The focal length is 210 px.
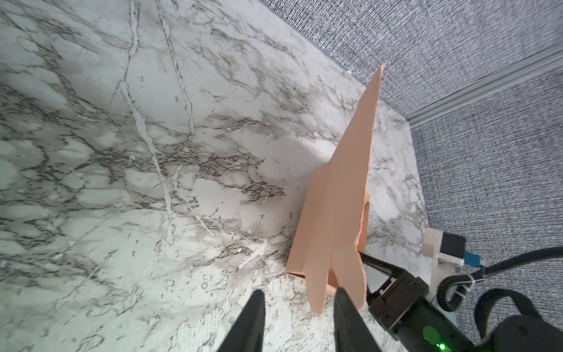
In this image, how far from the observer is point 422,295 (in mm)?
220

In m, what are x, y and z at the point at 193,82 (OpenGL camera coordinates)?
(-0.106, 0.106, -0.270)

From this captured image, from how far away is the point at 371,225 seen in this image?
429mm

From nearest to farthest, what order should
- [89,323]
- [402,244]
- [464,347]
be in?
[89,323], [464,347], [402,244]

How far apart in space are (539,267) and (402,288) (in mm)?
548

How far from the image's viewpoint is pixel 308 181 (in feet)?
1.14

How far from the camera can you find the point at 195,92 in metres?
0.27

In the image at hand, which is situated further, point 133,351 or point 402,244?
point 402,244

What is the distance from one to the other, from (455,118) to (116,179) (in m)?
0.88

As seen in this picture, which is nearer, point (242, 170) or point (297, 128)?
point (242, 170)

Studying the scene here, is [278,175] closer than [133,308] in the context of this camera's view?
No

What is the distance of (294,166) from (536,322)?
28.6 centimetres

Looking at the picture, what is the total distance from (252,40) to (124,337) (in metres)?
0.37

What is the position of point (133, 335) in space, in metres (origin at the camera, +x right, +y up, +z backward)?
(-0.120, -0.122, -0.183)

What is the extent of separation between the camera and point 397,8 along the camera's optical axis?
1.423ft

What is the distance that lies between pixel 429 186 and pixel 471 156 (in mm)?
144

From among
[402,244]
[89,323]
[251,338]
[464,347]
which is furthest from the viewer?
[402,244]

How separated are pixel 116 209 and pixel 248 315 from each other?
0.18m

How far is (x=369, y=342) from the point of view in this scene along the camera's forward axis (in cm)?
6.2

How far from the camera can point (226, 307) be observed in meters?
0.23

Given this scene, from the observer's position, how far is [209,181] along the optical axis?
25.2 cm

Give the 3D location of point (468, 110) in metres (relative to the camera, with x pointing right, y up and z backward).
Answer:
(0.600, 0.197, -0.637)

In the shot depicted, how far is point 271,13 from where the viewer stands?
39.4cm
